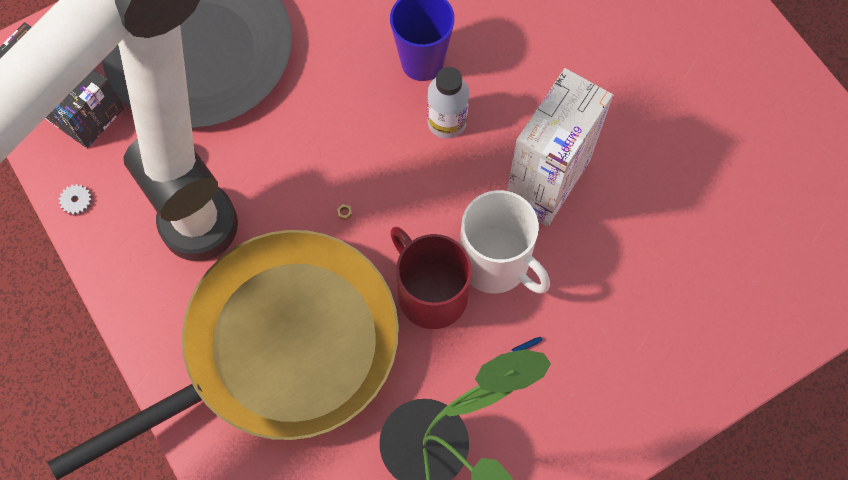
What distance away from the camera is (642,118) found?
1331 millimetres

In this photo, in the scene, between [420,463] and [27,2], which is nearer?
[420,463]

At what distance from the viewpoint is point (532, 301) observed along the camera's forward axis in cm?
125.1

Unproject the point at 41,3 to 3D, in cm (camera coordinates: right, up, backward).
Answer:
(-82.2, 50.8, -231.3)

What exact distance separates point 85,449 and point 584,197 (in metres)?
0.633

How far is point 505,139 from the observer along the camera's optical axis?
132.1cm

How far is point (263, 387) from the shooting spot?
3.977ft

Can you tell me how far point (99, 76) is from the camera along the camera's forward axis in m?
1.266

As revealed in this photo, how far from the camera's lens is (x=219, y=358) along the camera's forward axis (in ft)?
4.014

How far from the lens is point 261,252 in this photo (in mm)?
1243

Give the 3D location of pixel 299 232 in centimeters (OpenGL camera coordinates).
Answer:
(-14.2, 0.9, -123.2)

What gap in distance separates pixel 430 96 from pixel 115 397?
1072mm

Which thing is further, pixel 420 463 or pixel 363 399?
pixel 363 399

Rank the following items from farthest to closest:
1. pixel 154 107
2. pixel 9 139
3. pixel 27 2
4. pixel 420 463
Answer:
pixel 27 2 > pixel 420 463 > pixel 154 107 > pixel 9 139

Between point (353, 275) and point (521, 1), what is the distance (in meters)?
0.430

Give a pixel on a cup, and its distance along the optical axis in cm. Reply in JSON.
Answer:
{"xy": [422, 29], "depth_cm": 133.5}

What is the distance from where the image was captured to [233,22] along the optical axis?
137.3 centimetres

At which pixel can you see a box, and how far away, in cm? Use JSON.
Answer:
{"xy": [558, 143], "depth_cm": 112.6}

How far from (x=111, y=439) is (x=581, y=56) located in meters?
0.725
